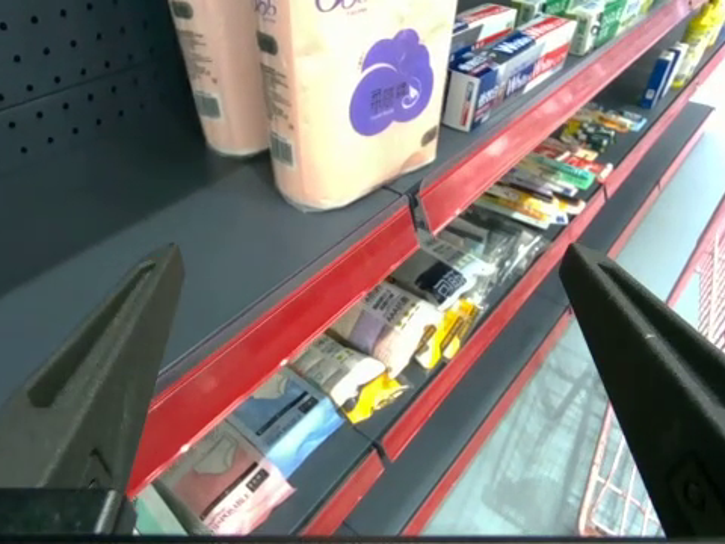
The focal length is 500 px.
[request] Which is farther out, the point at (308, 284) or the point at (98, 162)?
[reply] point at (98, 162)
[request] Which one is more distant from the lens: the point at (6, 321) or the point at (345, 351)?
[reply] point at (345, 351)
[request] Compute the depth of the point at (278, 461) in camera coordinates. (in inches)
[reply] 26
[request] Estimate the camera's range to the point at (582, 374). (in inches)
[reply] 56
